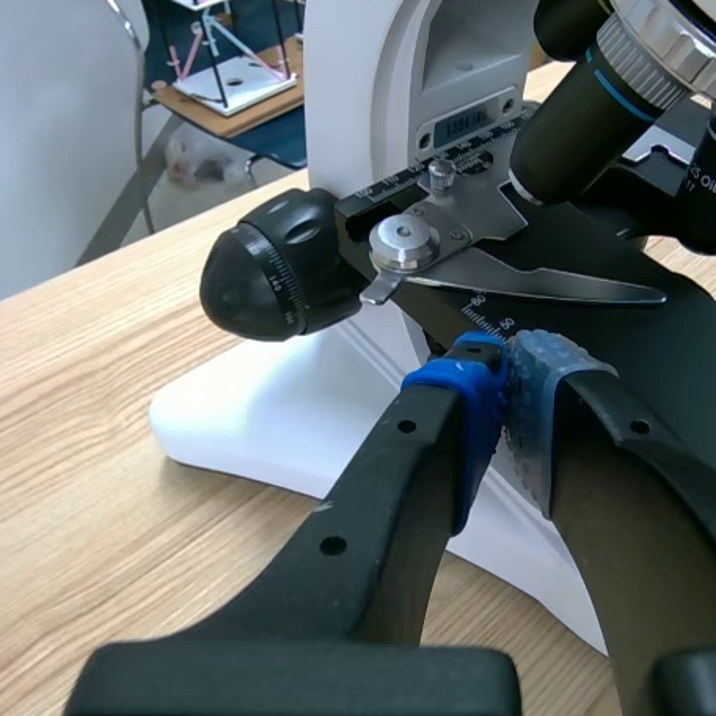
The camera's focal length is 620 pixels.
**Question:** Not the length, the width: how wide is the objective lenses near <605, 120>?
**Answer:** ~2.0 cm.

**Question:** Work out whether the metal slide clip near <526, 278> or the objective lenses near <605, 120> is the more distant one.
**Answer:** The metal slide clip.

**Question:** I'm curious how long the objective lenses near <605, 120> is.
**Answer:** ~4.1 cm.

